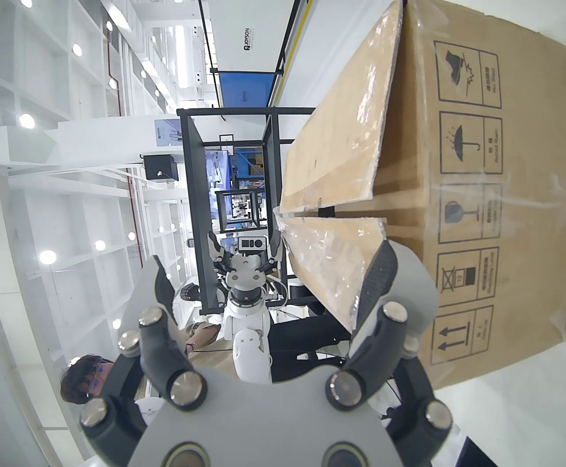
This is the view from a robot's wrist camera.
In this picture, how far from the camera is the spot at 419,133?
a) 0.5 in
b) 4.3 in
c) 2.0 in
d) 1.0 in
b

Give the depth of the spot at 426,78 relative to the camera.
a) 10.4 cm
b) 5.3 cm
a

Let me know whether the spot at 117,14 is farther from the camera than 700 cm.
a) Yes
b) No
b

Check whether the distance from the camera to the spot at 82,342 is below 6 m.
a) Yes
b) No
a

